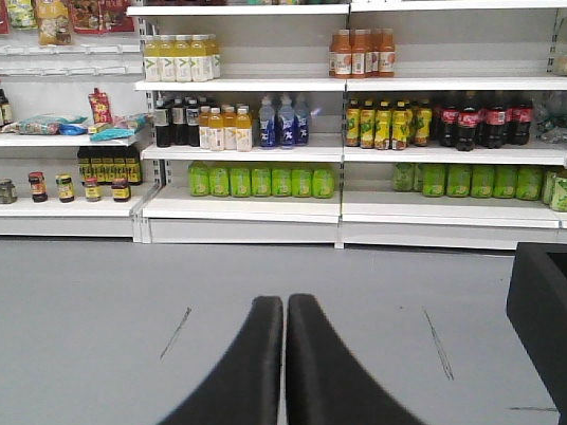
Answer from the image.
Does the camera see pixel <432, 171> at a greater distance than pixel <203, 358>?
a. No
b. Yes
b
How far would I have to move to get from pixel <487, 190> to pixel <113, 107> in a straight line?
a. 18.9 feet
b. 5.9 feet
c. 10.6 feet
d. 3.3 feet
b
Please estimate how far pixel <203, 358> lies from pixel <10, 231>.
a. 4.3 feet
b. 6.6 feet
a
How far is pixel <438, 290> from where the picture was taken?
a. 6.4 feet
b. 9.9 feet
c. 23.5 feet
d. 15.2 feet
a
